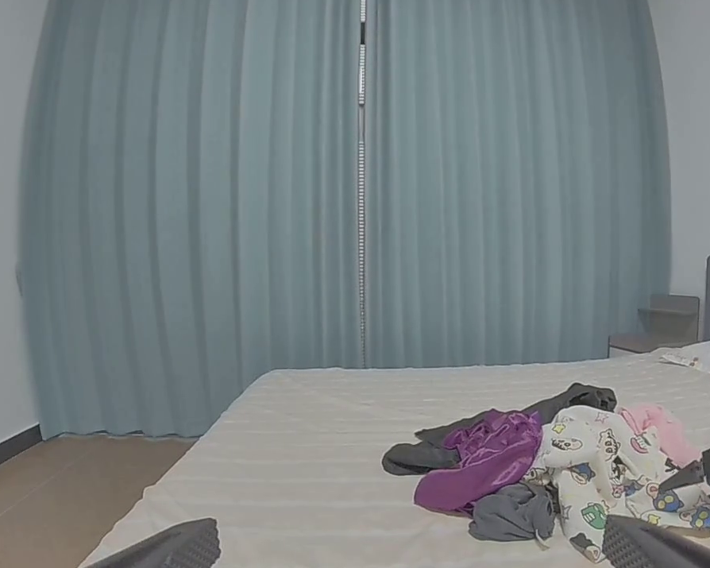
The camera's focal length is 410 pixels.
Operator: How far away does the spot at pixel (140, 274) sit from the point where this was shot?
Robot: about 178.8 cm
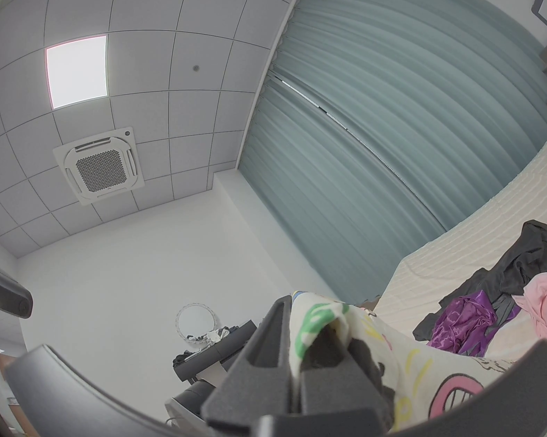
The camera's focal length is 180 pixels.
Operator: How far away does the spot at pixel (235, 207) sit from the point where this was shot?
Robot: about 268.2 cm
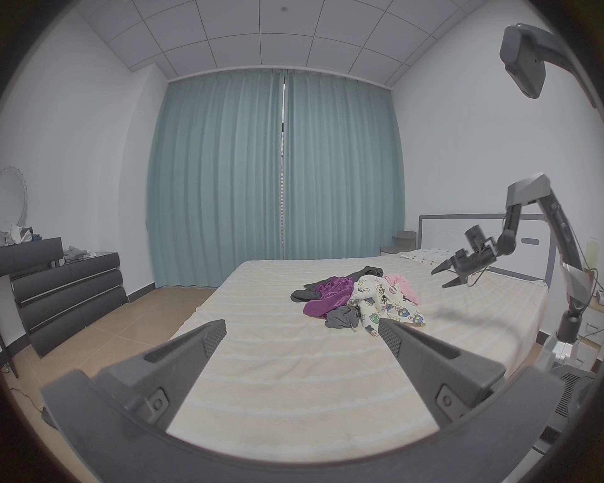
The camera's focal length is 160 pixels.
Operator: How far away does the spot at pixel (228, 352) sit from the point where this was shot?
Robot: about 36.8 cm
